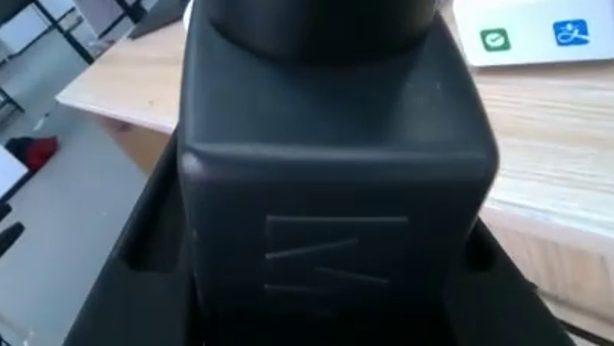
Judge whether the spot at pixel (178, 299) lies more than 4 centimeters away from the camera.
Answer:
yes
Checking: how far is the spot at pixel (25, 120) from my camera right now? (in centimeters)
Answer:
396.2 centimeters
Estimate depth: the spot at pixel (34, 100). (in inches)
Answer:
159.7 inches
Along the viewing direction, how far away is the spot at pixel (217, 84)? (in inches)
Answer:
2.4 inches
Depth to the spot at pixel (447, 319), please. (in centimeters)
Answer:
7.8 centimeters
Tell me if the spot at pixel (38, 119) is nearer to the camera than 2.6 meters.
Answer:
no
